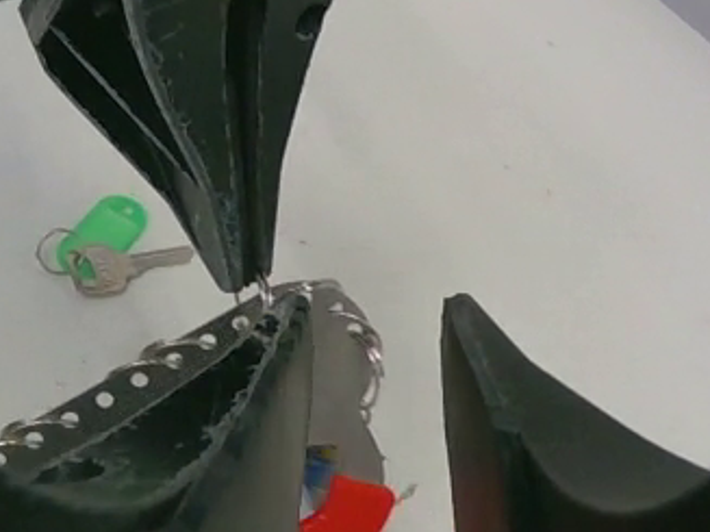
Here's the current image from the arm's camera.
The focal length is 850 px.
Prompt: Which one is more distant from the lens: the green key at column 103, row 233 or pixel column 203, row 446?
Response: The green key at column 103, row 233.

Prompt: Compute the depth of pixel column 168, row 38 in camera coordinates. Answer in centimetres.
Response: About 15.2 centimetres.

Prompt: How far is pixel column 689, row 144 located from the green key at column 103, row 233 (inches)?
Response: About 15.3 inches.

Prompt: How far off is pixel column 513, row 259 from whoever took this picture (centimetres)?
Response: About 41.9 centimetres.

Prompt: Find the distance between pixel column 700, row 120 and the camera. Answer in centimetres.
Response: About 57.7 centimetres.

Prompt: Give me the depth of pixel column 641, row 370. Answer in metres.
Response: About 0.391 metres.

